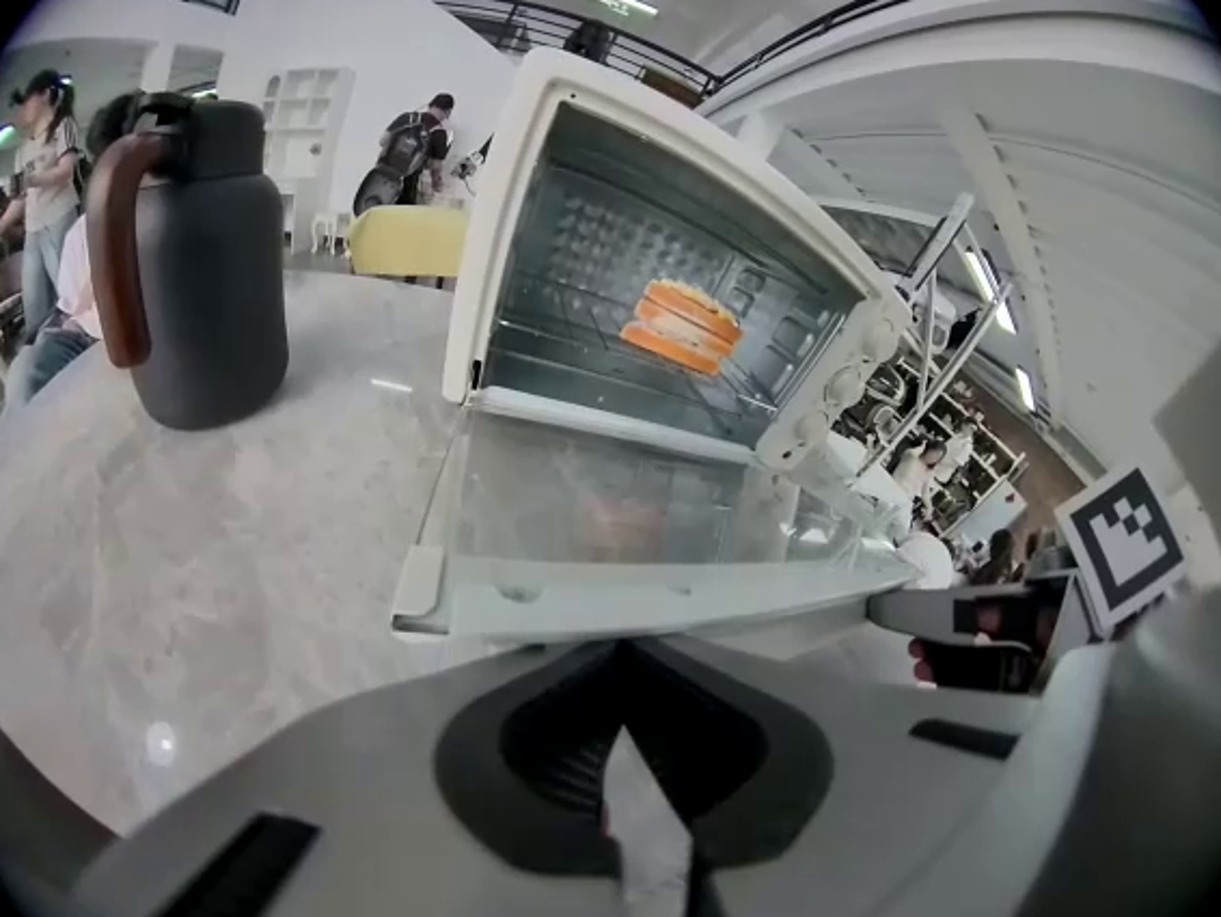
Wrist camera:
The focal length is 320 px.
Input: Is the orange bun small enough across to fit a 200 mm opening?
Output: Yes.
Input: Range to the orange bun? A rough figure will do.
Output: About 293 mm.
